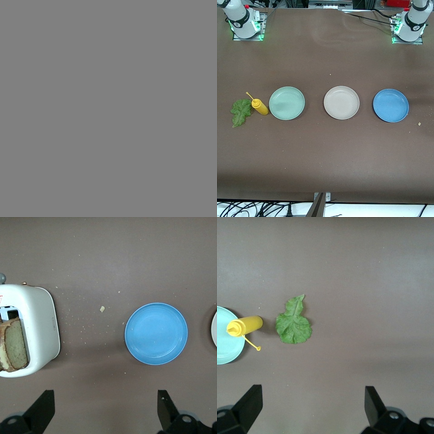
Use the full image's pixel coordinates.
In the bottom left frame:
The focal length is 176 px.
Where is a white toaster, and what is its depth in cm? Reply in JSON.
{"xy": [39, 325], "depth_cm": 43.0}
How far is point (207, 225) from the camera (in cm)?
52.9
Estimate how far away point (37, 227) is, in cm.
52.3
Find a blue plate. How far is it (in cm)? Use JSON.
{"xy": [155, 333], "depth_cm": 56.8}
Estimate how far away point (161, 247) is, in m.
0.536
